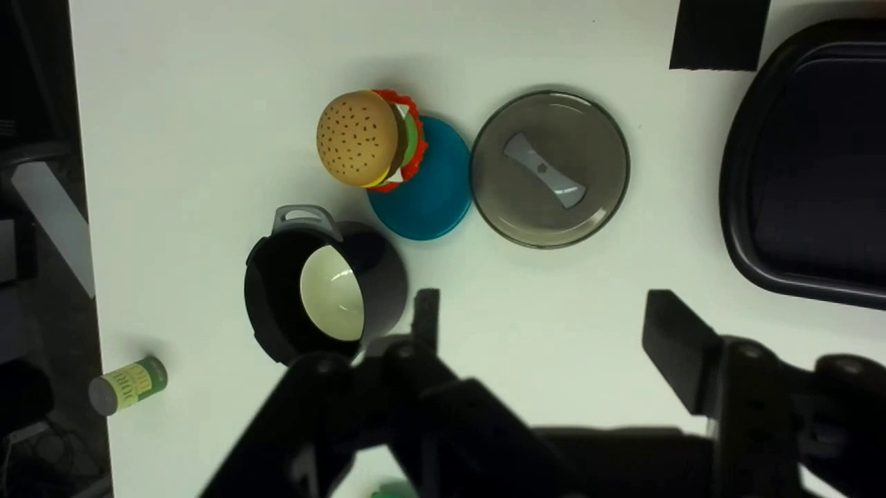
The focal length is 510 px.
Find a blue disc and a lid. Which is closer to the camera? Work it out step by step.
Blue disc: pixel (429, 204), depth ~ 41.6 cm
Lid: pixel (550, 169), depth ~ 37.5 cm
Depths: 37.5 < 41.6
Answer: lid
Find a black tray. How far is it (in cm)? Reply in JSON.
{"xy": [823, 173], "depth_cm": 31.1}
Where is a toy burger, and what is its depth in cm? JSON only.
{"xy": [364, 142], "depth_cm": 36.3}
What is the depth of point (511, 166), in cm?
38.5
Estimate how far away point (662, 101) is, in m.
0.341
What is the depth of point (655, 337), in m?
0.156
